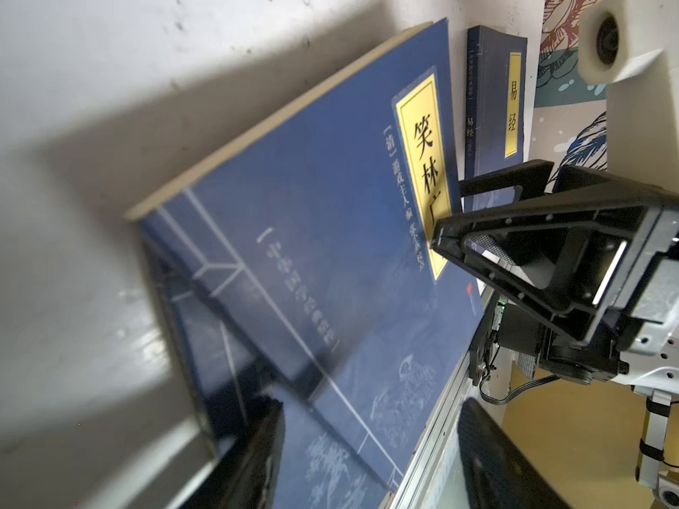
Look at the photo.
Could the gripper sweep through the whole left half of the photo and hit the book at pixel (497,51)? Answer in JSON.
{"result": "no"}

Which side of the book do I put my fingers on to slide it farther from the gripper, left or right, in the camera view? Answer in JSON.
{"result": "left"}

